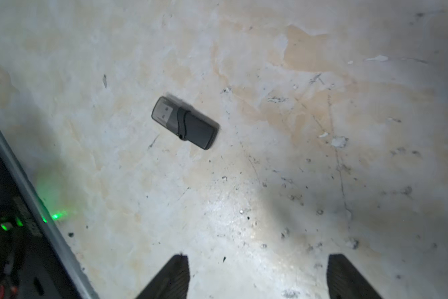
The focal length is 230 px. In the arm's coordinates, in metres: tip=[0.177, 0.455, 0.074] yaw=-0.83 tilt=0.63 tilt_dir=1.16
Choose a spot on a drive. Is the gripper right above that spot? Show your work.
Drive: pixel (185, 123)
Spot straight below the gripper: (274, 230)
Gap right in the image: about -0.065 m
Gap up in the image: about 0.069 m
Image right, in the arm's axes = (cos(yaw), sin(yaw)) = (cos(-0.83), sin(-0.83)) = (0.675, -0.738)
Image up, in the arm's axes = (-sin(yaw), cos(yaw)) = (0.738, 0.675)
Move = gap right * image right + gap up * image up = -0.065 * (0.675, -0.738) + 0.069 * (0.738, 0.675) = (0.007, 0.095) m
Target = tip + move = (0.177, 0.455) + (0.007, 0.095) = (0.184, 0.550) m
Distance to move = sqrt(0.007^2 + 0.095^2) = 0.095 m
Lined up (within 0.02 m)? 0.095 >= 0.02, so no
